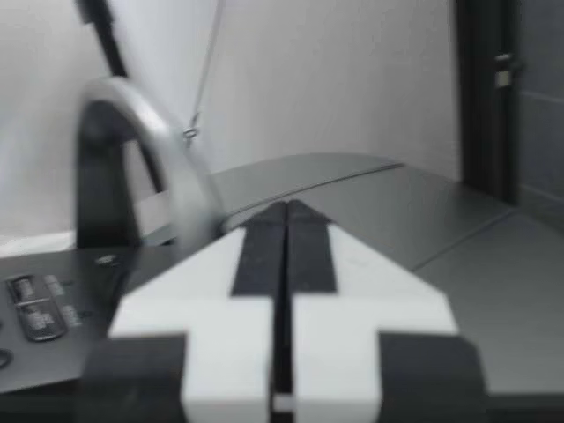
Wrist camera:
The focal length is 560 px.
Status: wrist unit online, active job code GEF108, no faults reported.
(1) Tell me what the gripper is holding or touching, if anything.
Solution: The gripper doesn't appear to be holding anything.
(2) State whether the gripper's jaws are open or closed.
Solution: closed, or nearly so
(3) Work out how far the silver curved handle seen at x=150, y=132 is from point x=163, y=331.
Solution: Somewhere around 9.2 cm.
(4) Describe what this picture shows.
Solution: A black and white gripper points toward a smooth grey surface with dark seams, with a curved silver handle-like part and a dark panel with buttons on the left and a pale wall behind.
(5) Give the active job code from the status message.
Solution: The active job code is GEF108.
